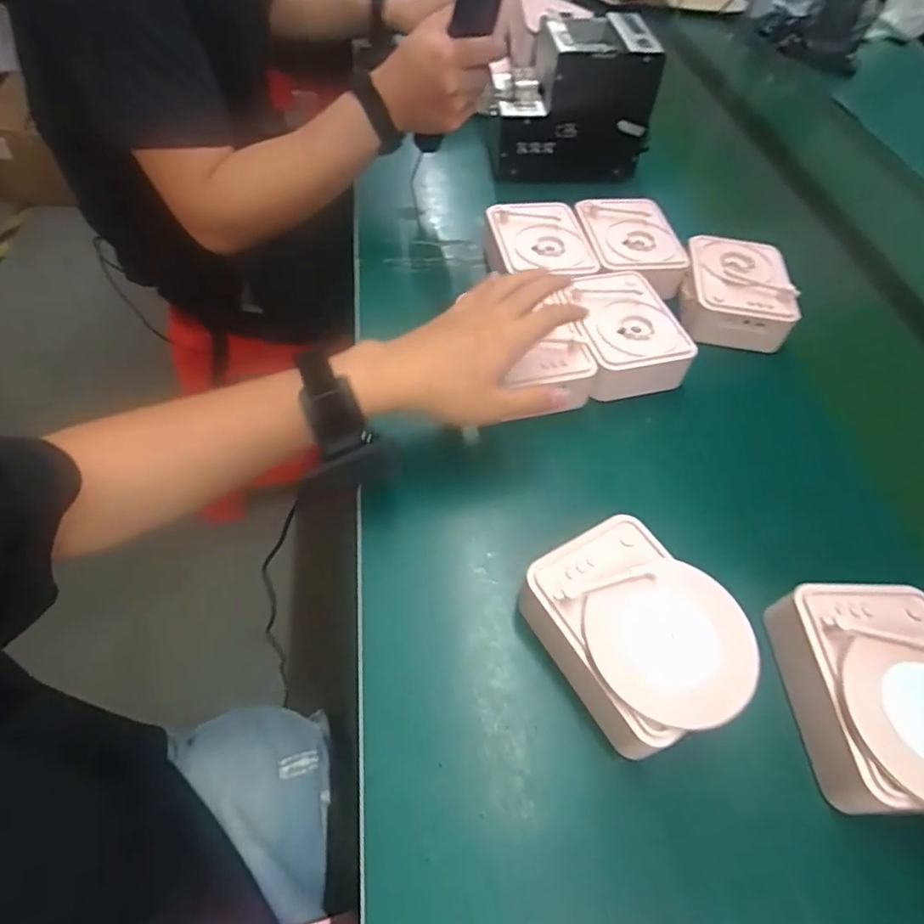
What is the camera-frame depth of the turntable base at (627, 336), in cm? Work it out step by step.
Edges: (625, 271), (646, 395)
Actual size across the line of sight ≈ 12.0 cm
Size in pixels = √((646 − 625)² + (395 − 271)²) = 126 px
Focal length ≈ 560 px
Depth = focal length × actual size / size in pixels = 560 × 12.0 / 126 = 53.3 cm
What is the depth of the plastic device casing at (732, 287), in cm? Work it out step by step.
Edges: (679, 294), (799, 294)
Actual size across the line of sight ≈ 12.5 cm
Size in pixels = 799 − 679 = 120 px
Depth = focal length × actual size / size in pixels = 560 × 12.5 / 120 = 58.3 cm
